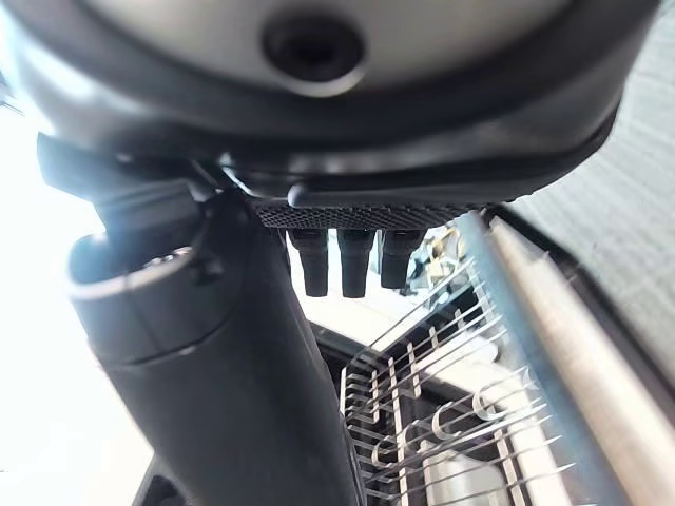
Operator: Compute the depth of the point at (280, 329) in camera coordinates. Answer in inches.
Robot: 2.6 in
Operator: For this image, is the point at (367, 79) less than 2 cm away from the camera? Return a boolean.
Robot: false
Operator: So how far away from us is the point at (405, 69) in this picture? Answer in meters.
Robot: 0.041 m
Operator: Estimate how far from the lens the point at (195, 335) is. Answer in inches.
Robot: 2.2 in
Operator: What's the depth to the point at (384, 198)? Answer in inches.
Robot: 2.4 in
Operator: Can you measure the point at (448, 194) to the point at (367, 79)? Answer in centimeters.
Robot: 2.6 cm
